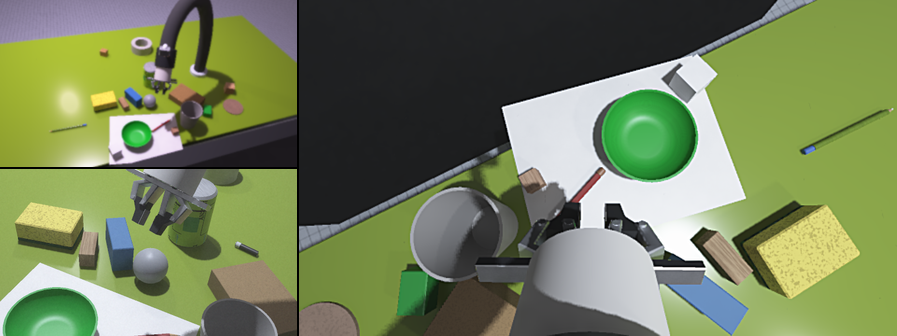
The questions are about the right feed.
Query: How far left or right should I steer the arm to line up with the cup located at column 459, row 232, in inches? No need to be exact.
Result: Probably 6 in left.
Query: L/R offset to the cube located at column 691, row 78 from the tips, in inches? No need to be exact.
Result: Close to 5 in right.
Query: Relative to my fingertips, how far to the side is the bowl located at column 650, row 135, in inches? No need to be exact.
Result: 3 in right.
Query: From the tips of the fingers, how far forward along the approach axis is the block located at column 532, row 180, in inches? No need to be exact.
Result: Something like 6 in.
